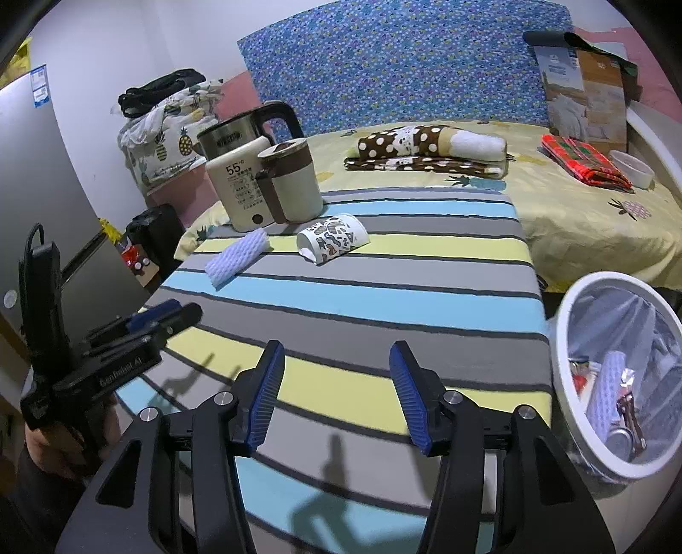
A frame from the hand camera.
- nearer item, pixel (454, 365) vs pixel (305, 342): pixel (454, 365)
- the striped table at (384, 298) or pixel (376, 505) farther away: the striped table at (384, 298)
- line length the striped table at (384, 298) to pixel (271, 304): 14 cm
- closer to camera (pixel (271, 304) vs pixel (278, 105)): pixel (271, 304)
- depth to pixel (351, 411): 19 cm
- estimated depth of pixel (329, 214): 45 cm
